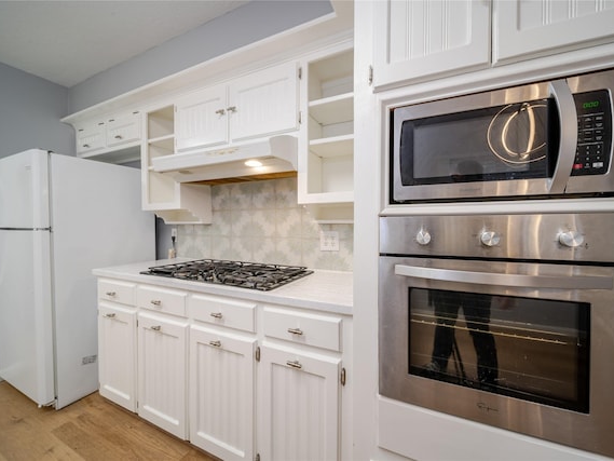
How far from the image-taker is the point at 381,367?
37.1 inches

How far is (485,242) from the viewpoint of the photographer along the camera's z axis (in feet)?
2.65

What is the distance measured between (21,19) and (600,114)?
3279 mm

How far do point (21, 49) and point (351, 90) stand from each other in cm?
277

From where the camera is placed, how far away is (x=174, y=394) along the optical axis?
1510 mm

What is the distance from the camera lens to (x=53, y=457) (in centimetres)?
148

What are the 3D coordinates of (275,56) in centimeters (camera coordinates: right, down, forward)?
(-18, -99, 155)

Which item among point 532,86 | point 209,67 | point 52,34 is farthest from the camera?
point 52,34

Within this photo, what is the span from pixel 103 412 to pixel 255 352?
1.46 meters

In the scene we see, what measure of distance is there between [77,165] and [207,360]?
1.71 m

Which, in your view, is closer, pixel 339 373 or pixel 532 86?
pixel 532 86

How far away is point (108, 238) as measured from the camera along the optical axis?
2110mm

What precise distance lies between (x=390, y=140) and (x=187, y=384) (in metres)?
1.57

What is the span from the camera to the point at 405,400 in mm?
914

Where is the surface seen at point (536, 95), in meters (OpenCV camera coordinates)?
(0.64, -0.37, 0.77)

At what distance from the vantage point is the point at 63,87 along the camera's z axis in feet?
9.23

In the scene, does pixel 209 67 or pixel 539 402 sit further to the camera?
pixel 209 67

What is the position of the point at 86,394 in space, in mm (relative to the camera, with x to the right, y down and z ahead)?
(-1655, 1232, 2000)

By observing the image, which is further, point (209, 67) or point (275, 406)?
point (209, 67)

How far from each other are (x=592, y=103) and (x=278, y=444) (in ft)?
5.30

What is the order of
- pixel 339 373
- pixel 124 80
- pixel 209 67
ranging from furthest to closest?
pixel 124 80, pixel 209 67, pixel 339 373

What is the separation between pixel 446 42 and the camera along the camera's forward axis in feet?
2.76

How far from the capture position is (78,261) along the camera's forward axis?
195 centimetres
